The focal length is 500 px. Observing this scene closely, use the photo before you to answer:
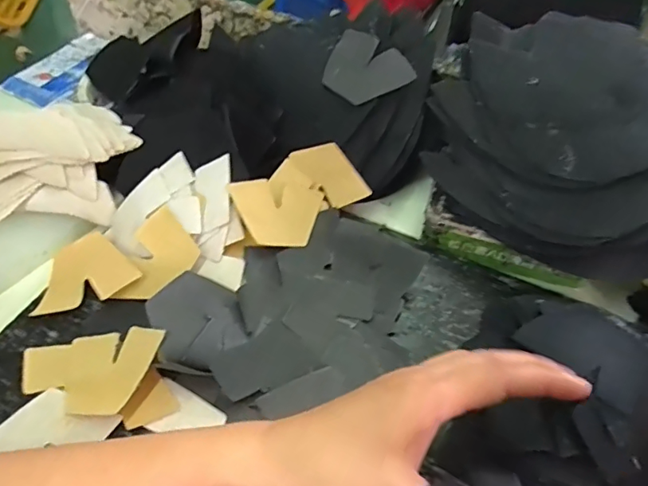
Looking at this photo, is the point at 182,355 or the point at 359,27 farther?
the point at 359,27

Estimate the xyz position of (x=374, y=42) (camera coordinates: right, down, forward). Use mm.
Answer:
(43, -173, 429)

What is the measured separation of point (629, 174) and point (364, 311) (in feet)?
0.707

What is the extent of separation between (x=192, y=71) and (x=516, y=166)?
0.299 meters

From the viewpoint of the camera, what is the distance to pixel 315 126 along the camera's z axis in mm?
439

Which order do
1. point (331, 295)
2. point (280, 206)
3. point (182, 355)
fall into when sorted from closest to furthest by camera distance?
point (182, 355)
point (331, 295)
point (280, 206)

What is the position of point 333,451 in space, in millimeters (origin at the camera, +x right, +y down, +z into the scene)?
(4, 90, 215)

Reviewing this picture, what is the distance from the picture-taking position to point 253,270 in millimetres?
392

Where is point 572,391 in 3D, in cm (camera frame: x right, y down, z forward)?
(11.8, 7.0, 23.5)

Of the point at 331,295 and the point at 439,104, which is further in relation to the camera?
the point at 439,104

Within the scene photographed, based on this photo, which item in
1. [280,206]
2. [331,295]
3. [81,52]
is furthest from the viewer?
[81,52]

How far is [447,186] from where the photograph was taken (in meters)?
0.412

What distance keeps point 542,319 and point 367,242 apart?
142 millimetres

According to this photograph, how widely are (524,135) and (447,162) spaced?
0.202 feet

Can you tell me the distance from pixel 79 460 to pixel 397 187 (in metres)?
0.366

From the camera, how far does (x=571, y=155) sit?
0.372 meters

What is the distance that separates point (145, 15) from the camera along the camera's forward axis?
1.918 feet

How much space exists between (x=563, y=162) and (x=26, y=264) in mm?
441

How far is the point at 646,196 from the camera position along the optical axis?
35.5 cm

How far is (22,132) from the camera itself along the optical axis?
43.3cm

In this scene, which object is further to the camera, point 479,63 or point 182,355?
point 479,63

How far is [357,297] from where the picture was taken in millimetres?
380

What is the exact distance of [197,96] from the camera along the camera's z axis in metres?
0.432
